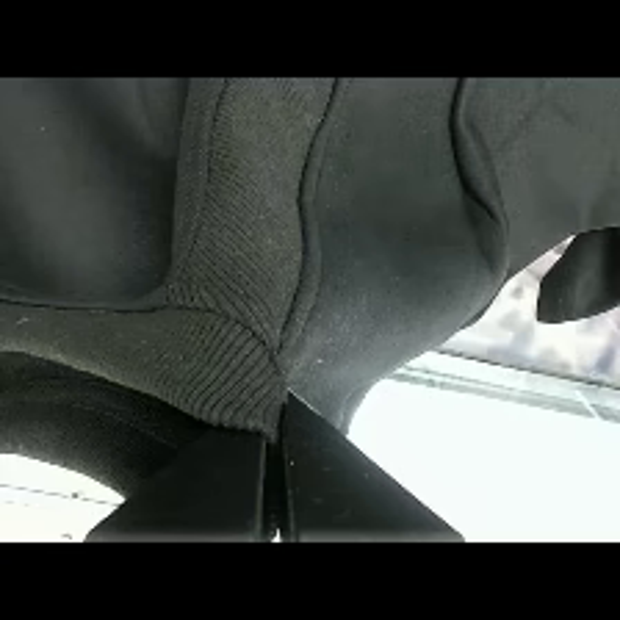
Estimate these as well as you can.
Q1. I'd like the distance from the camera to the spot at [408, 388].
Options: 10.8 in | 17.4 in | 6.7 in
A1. 17.4 in

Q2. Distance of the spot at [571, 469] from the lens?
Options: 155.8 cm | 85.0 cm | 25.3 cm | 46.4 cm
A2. 46.4 cm

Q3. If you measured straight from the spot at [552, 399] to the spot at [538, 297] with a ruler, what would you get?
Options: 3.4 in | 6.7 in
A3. 3.4 in

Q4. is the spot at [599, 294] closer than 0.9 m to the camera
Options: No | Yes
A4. Yes

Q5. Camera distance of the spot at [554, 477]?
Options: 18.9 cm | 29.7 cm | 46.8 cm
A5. 46.8 cm

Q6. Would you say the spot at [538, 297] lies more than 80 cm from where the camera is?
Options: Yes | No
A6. No

